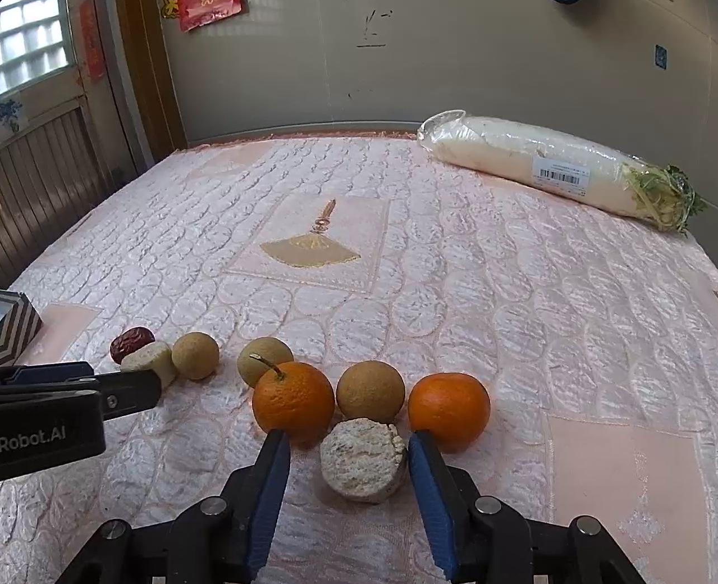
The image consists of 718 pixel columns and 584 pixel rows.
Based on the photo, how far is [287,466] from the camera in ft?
0.330

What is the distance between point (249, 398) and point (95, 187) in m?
0.690

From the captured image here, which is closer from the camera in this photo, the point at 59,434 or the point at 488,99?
the point at 59,434

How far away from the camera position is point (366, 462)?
106 millimetres

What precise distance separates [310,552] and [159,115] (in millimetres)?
863

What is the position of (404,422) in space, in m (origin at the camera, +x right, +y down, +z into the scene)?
(0.019, 0.053, 0.133)

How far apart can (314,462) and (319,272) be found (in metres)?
0.127

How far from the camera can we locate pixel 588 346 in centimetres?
16.2

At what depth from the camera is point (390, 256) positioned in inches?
9.18

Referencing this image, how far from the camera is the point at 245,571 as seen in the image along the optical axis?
0.051 meters

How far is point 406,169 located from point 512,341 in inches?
10.21

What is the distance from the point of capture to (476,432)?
114 mm

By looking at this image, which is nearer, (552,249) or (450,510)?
(450,510)

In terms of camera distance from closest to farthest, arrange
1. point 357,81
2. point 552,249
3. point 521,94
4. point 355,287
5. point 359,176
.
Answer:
1. point 355,287
2. point 552,249
3. point 359,176
4. point 521,94
5. point 357,81

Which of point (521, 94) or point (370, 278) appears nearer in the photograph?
point (370, 278)

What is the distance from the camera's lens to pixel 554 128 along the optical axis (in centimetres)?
53.2

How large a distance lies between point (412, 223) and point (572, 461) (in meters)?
0.204

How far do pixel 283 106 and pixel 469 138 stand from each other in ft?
1.558

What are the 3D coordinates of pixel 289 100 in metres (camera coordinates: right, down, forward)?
(-0.135, -0.406, 0.634)

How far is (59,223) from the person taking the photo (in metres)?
0.471

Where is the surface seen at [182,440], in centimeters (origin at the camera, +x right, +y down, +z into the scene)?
(-8.0, 6.5, 13.2)

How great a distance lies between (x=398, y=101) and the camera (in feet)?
1.952

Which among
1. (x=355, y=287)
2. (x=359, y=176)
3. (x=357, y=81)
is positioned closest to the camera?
(x=355, y=287)
